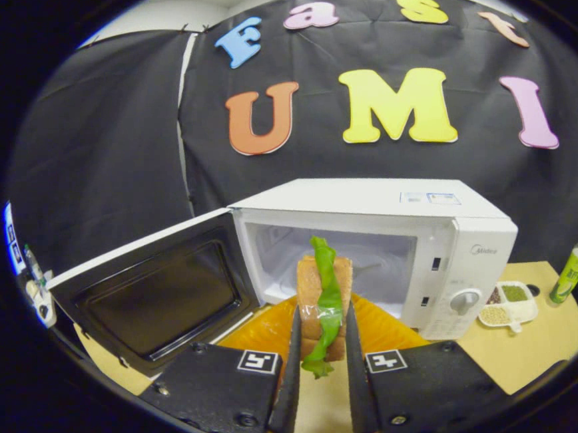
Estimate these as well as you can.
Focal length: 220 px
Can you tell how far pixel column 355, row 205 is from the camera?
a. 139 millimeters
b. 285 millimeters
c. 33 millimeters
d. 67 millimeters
b
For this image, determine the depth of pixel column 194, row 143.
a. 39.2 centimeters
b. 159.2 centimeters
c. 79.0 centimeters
c
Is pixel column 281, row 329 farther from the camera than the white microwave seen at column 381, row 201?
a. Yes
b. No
b
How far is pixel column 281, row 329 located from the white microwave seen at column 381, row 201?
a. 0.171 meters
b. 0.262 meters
b
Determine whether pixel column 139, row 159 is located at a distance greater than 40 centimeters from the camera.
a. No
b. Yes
b
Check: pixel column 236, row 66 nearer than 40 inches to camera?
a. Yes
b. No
a
